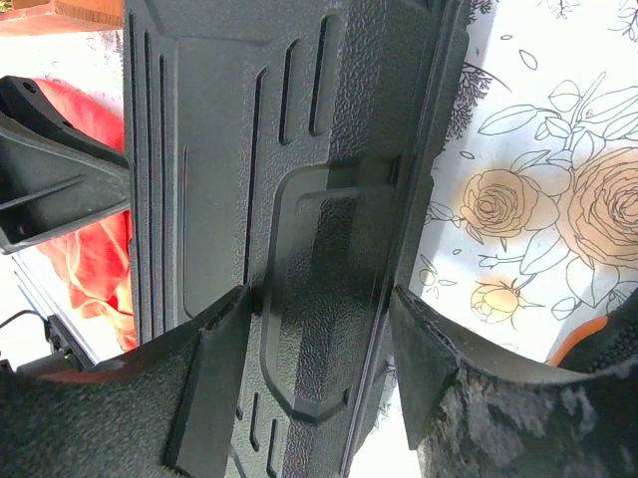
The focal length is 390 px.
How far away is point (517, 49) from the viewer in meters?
0.13

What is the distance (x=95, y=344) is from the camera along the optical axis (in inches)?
19.41

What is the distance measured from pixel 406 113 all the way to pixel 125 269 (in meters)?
0.31

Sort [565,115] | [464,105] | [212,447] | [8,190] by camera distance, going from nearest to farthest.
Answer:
[212,447]
[565,115]
[464,105]
[8,190]

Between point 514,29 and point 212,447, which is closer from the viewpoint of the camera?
point 212,447

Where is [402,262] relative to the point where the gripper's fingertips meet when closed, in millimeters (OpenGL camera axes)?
(32, 11, -2)

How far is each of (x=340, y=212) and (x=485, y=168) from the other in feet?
0.23

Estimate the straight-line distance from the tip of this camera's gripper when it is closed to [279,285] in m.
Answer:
0.02

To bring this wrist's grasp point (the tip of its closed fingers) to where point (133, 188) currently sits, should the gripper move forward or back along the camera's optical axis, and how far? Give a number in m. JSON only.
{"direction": "forward", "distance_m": 0.045}

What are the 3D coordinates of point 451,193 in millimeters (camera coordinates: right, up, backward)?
(52, 20, -159)

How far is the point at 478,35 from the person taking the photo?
0.14m

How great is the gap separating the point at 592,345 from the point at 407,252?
6.7cm

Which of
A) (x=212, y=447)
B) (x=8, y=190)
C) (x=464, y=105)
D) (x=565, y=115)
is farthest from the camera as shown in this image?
(x=8, y=190)

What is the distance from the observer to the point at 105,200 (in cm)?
21.9

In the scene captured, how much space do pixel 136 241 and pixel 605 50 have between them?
0.21m

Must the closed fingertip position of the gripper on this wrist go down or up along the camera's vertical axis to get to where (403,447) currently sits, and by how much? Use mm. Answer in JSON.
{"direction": "down", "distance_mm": 88}

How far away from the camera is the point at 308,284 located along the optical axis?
4.78 inches

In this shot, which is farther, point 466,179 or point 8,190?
point 8,190

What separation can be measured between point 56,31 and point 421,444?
443 mm

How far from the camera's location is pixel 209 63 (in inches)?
5.37

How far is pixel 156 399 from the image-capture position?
0.06 meters

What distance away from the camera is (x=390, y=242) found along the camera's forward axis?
0.13 metres

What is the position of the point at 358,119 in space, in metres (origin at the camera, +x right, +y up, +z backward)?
(0.010, 0.033, -0.105)

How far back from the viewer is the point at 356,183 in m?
0.11

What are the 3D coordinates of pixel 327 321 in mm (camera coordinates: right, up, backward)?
(2, -25, -127)

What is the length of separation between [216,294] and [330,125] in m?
0.09

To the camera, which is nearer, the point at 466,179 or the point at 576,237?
the point at 576,237
